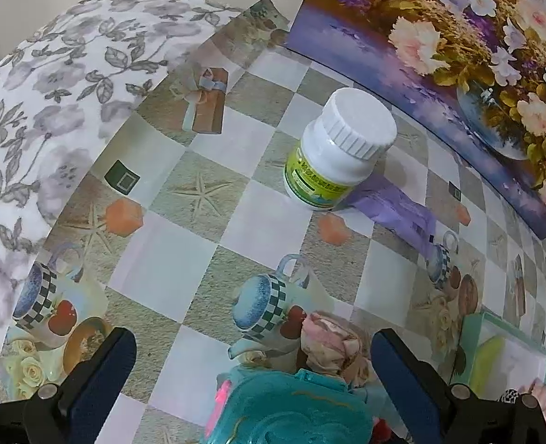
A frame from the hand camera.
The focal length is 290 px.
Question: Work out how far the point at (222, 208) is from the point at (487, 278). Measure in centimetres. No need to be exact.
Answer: 34cm

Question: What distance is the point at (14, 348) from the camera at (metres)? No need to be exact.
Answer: 0.13m

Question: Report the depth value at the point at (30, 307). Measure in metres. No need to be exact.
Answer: 0.15m

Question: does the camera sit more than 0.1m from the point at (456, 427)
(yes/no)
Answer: No

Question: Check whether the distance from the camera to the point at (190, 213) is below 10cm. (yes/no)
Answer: No

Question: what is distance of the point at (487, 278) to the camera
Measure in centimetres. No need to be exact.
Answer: 29cm

